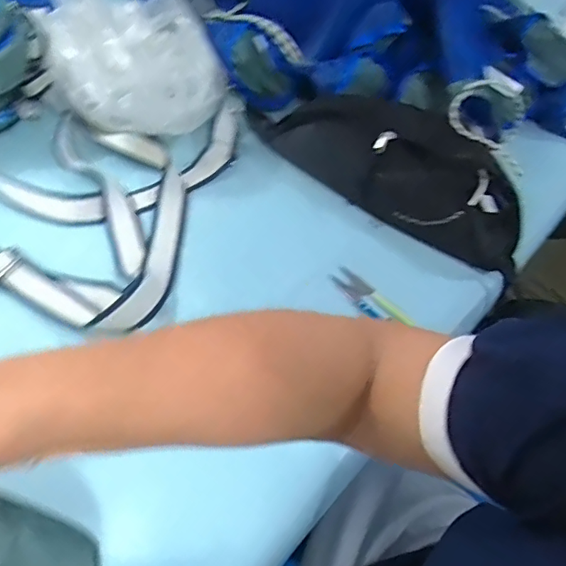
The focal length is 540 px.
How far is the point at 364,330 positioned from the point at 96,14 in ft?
1.38

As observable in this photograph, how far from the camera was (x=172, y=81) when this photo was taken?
1.926 ft

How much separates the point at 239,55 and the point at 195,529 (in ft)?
1.57

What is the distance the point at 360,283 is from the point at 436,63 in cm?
28.0

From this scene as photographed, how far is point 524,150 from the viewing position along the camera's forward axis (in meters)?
0.66

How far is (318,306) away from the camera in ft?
1.65

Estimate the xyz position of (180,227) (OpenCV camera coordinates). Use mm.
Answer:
(-99, -54, 527)

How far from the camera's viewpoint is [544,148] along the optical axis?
2.174 feet

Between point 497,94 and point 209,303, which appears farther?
point 497,94

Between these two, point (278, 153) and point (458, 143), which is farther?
point (278, 153)

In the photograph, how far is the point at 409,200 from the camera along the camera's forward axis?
1.756ft

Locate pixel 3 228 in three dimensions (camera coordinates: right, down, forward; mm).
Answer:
(-266, -52, 515)

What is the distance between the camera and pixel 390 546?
0.54 meters

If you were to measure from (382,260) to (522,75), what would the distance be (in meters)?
0.32

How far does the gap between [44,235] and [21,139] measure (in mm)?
137

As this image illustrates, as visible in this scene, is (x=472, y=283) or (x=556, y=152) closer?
(x=472, y=283)

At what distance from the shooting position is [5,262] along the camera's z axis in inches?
18.70

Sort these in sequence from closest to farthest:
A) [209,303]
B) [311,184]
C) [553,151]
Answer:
[209,303]
[311,184]
[553,151]

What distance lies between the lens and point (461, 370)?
0.26 metres

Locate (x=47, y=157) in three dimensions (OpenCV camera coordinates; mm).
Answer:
(-244, -130, 561)

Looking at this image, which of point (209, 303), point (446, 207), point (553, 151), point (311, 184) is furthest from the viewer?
point (553, 151)

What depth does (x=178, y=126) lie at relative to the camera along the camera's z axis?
0.51 meters

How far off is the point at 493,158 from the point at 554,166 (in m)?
0.18
